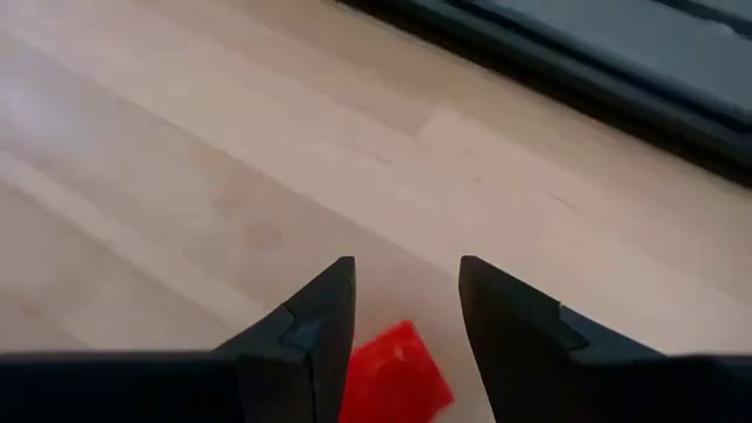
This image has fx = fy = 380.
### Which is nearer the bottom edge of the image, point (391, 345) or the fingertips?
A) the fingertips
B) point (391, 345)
B)

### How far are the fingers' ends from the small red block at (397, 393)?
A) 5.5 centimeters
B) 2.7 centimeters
A)

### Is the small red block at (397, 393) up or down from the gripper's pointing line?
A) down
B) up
A)

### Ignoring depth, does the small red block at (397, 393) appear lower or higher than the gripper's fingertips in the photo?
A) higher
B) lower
B)

